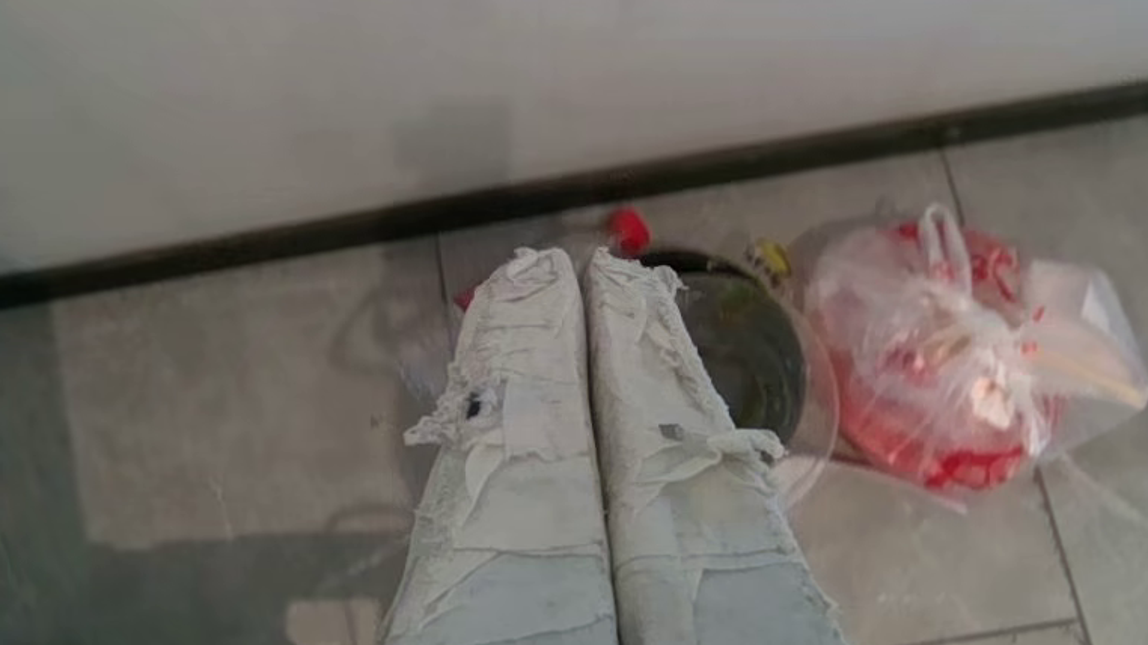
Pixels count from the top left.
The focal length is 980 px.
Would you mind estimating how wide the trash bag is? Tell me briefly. Close to 18.9 centimetres.
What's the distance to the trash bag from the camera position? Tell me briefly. Maybe 61.8 centimetres.
